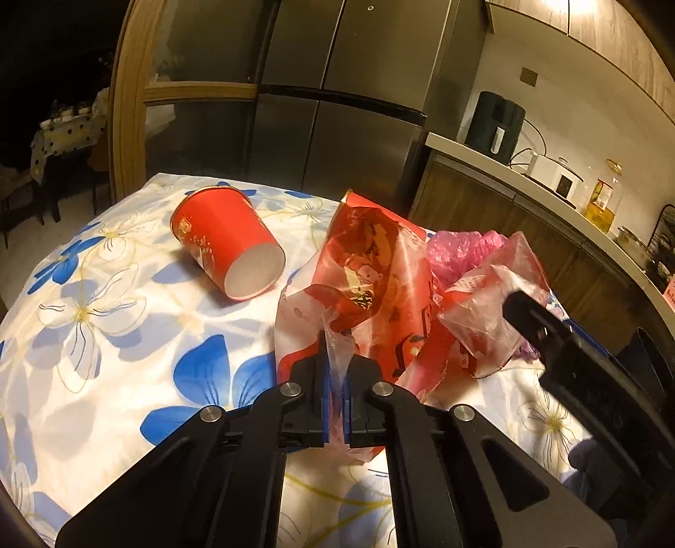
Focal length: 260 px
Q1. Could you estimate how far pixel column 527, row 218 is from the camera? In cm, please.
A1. 65.8 cm

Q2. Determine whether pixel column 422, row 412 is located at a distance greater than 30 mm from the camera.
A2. Yes

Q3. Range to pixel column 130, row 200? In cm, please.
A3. 28.9 cm

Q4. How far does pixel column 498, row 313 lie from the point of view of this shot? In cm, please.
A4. 12.4 cm

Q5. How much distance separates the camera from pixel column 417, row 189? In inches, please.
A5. 34.6 in

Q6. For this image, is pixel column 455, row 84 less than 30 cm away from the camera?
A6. No

